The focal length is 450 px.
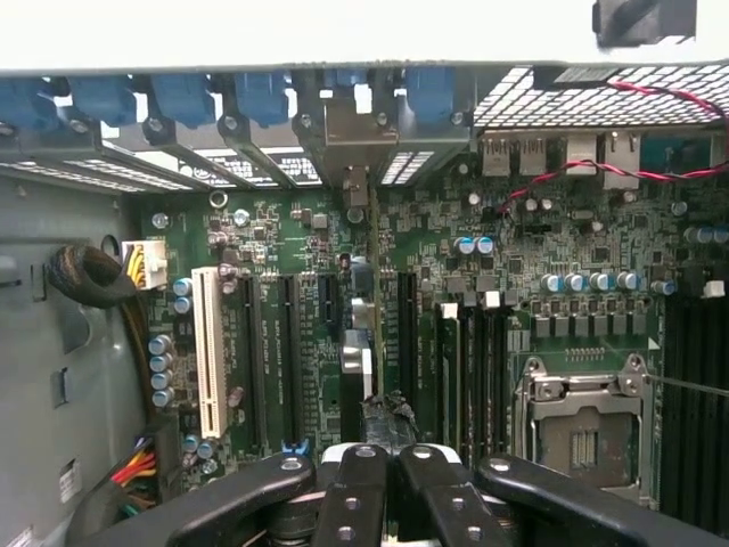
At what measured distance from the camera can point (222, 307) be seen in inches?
9.15

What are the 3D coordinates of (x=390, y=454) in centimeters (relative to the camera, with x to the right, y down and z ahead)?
(0.7, 4.6, 11.8)

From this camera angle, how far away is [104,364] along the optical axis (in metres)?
0.206

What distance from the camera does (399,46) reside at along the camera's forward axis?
0.080 m

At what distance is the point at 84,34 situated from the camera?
79 millimetres

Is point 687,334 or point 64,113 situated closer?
point 64,113

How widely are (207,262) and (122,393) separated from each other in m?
0.077

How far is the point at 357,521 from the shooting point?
7.8 cm

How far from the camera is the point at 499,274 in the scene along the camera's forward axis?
235 mm

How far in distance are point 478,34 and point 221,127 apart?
0.072 metres

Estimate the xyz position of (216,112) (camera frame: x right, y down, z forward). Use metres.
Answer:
(-0.039, -0.044, 0.119)

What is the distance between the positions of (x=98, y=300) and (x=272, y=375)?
0.094m

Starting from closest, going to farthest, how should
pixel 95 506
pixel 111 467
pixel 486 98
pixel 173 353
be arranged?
pixel 486 98 → pixel 95 506 → pixel 111 467 → pixel 173 353

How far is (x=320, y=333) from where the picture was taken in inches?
9.30

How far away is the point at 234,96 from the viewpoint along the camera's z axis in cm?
11.6

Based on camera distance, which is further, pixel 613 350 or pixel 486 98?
pixel 613 350

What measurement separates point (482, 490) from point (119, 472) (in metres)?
0.170

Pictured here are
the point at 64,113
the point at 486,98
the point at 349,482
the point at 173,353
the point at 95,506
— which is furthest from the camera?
the point at 173,353

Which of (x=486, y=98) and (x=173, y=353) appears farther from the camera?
(x=173, y=353)

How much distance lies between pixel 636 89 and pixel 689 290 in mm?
153

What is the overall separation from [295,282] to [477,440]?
128 mm

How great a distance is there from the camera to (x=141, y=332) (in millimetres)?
229

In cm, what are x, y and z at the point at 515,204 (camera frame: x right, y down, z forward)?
(7.8, -3.8, 22.9)
